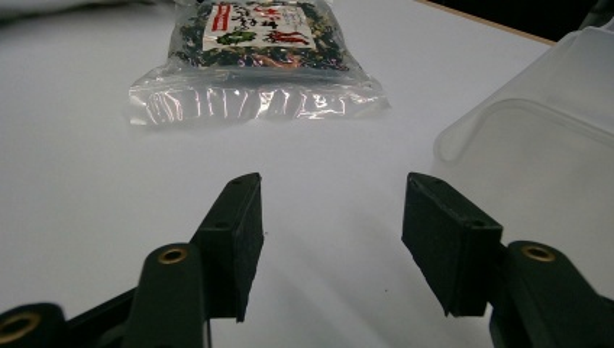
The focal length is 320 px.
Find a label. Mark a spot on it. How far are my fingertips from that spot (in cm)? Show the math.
Where the fingertips would meet: pixel (331, 192), depth ≈ 11.2 cm
Label: pixel (254, 25), depth ≈ 29.8 cm
Ahead = object depth − fingertip depth = 29.8 − 11.2 = 18.6 cm
Right of the fingertips ≈ -5.9 cm
Down from the fingertips ≈ -14.7 cm
Total distance = √(ahead² + right² + down²) = √(18.6² + (-5.9)² + (-14.7)²) = 24.4 cm
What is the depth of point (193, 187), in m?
0.189
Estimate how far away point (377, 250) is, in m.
0.163
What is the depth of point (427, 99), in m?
0.261
